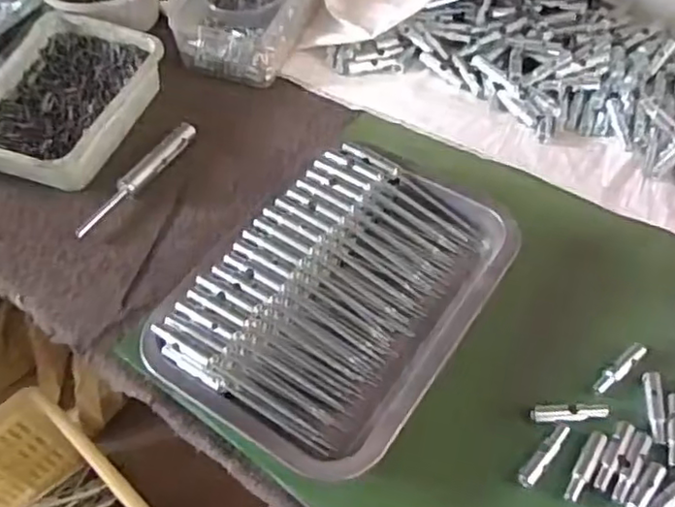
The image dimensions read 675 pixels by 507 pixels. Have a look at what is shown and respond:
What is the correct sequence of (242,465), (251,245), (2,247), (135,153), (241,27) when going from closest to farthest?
(242,465) → (251,245) → (2,247) → (135,153) → (241,27)

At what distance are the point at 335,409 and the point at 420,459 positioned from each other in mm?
66

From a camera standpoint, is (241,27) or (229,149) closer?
(229,149)

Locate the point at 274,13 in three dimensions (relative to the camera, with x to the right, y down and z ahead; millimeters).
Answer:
(-60, -228, 630)

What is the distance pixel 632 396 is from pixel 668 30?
15.30 inches

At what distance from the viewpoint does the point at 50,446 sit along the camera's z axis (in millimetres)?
897

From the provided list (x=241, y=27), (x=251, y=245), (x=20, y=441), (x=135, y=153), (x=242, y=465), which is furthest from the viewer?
(x=20, y=441)

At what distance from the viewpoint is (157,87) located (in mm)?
621

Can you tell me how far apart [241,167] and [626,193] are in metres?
0.34

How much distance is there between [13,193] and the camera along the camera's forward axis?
0.55 m

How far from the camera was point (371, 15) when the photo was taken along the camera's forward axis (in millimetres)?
634

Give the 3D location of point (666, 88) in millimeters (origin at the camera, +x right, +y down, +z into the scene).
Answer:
(301, -148, 594)

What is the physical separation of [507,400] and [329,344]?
0.13 meters

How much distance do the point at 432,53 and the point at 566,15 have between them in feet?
0.43

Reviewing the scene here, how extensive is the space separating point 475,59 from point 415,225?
22.5cm

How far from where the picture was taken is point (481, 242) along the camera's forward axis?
49.5 cm

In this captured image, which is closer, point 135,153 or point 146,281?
point 146,281

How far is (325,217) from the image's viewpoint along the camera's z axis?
18.88 inches

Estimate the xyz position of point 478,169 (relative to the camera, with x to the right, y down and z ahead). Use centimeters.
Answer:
(12.2, -7.1, 55.2)

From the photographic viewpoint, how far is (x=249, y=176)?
574mm

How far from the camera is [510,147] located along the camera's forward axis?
575mm

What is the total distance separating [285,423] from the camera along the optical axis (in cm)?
39.9
